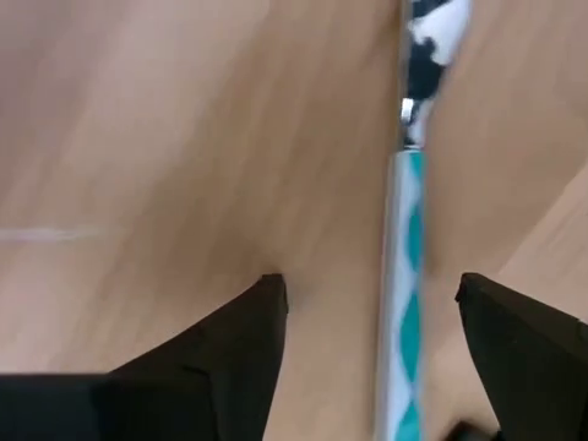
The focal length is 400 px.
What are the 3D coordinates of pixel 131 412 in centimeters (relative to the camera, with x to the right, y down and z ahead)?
(-1.7, 2.0, 4.2)

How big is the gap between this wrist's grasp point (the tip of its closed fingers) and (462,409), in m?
0.050

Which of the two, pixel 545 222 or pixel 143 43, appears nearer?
pixel 143 43

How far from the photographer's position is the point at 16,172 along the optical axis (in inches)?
3.31

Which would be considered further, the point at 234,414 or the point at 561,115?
the point at 561,115

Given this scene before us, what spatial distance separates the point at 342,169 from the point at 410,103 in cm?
2.1

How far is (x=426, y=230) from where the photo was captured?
0.097m

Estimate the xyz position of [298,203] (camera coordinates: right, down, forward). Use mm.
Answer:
(1, -4, 92)

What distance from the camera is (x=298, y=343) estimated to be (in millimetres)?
102

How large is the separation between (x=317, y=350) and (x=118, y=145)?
0.068 metres

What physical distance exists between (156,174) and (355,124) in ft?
0.145

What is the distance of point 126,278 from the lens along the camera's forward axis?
0.305ft

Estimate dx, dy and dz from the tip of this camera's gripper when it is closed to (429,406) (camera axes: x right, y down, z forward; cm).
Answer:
(2.0, 3.6, 0.7)

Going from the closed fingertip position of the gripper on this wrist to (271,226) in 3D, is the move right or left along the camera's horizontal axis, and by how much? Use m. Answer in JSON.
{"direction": "left", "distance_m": 0.026}

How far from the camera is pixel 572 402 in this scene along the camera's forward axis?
57mm

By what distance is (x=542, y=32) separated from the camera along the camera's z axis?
0.280 ft

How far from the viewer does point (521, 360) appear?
71mm

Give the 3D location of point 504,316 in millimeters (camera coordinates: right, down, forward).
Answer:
(43, 20, 77)

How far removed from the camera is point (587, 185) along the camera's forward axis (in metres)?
0.098

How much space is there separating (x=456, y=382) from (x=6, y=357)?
0.116 metres

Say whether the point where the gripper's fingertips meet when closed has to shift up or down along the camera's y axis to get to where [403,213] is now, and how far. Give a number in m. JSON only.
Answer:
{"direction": "up", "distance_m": 0.022}

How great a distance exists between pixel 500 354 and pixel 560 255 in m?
0.045

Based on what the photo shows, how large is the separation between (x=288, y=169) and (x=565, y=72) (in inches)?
2.77

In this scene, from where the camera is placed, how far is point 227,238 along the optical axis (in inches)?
3.64
